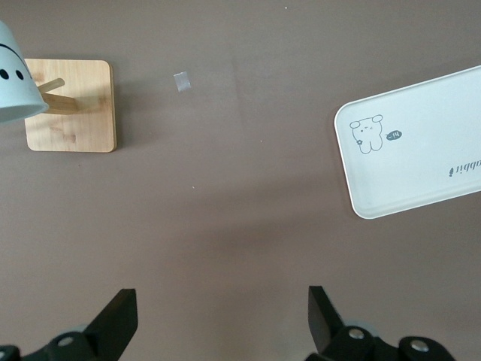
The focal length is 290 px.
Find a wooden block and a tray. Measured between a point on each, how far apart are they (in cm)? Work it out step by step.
Wooden block: pixel (86, 131), depth ~ 52.7 cm
Tray: pixel (409, 139), depth ~ 52.5 cm
Gap in the image plane ~ 58.9 cm
Depth gap = 52.7 - 52.5 = 0.2 cm
Total distance = sqrt(gap in the image plane**2 + depth gap**2) = sqrt(58.9**2 + 0.2**2) = 58.9 cm
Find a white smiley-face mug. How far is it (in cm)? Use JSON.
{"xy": [22, 101], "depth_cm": 27.5}
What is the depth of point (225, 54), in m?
0.508
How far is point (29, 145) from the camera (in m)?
0.533
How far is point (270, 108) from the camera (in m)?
0.522
